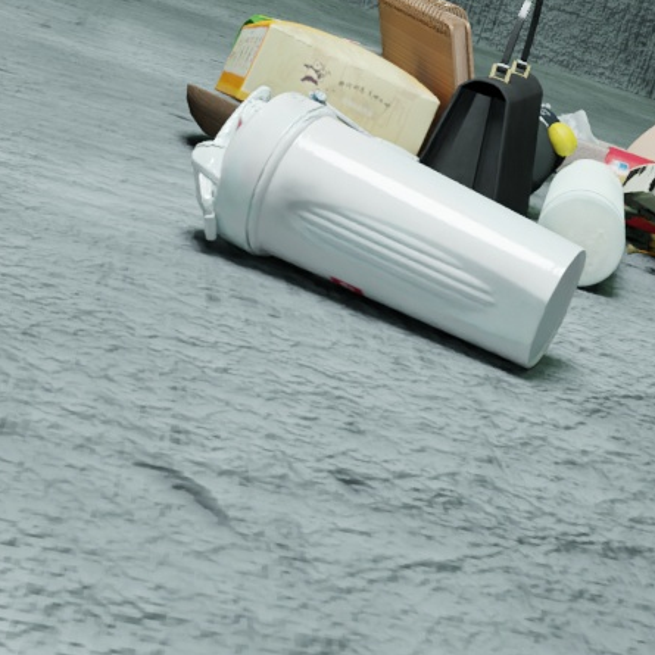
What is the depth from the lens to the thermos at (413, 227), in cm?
75.2
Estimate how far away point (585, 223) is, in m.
1.03
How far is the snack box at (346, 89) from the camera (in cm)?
109.4
